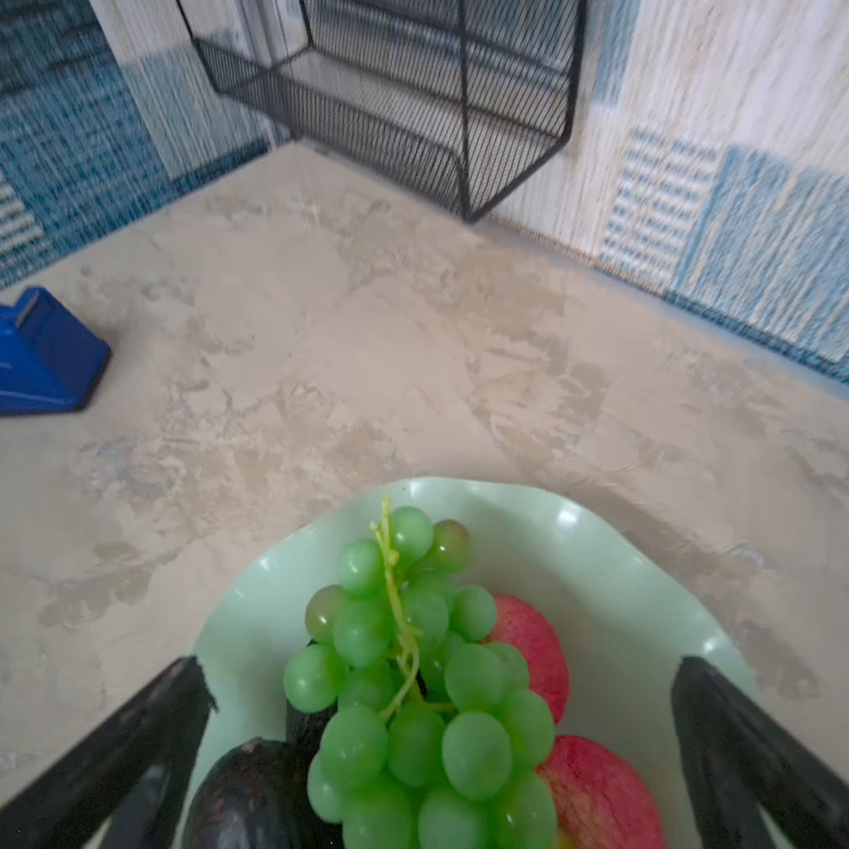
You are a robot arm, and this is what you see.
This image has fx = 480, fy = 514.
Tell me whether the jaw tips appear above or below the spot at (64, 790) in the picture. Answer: above
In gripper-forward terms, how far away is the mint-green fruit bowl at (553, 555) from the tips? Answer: 10.9 centimeters
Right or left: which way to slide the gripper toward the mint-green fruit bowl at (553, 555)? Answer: right
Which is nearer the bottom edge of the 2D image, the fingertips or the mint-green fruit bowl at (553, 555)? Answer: the fingertips
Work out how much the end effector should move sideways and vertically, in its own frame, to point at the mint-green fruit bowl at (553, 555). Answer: right: 5.5 centimeters; down: 6.6 centimeters
